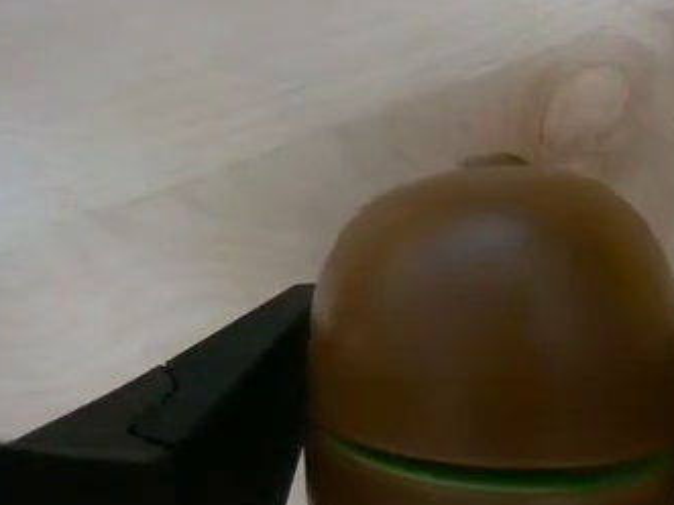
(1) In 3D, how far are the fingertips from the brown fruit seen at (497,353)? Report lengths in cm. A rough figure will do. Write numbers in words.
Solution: three centimetres
